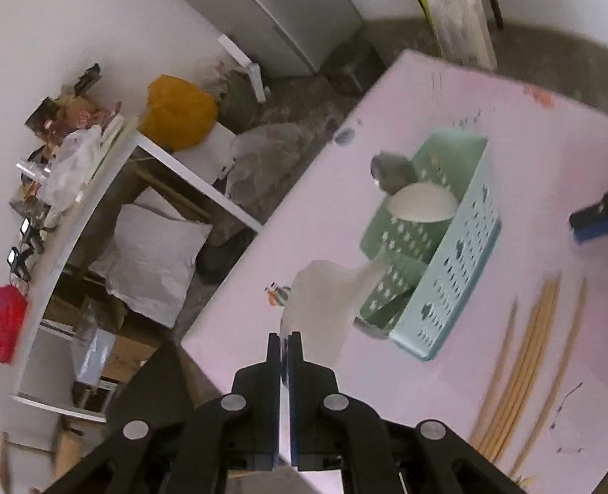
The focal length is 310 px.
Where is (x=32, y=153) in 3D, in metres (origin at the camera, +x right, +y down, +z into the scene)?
(-1.580, -0.595, 1.256)

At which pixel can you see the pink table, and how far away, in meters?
(537,227), 0.283 meters

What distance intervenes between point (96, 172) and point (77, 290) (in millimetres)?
1198

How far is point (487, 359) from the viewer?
0.260 meters

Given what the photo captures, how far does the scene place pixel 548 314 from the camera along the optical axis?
239mm

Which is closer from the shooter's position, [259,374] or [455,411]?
[259,374]

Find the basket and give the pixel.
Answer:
(451,253)

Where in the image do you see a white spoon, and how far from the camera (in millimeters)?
[324,293], 180 millimeters

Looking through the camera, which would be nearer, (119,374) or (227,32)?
(119,374)

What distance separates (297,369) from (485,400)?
25.7cm

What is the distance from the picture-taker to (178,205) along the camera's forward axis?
1.488 m

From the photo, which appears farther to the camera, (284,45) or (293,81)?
(293,81)

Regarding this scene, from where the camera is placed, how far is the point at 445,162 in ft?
0.869

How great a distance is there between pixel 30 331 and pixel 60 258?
11.86 inches

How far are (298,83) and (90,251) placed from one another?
161.2 cm

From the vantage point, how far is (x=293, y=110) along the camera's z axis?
164.5cm

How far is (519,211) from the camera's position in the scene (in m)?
0.304

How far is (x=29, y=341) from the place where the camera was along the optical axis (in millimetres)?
685

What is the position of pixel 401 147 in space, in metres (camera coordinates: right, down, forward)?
(0.150, -0.154, 0.449)

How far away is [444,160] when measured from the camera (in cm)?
26.4
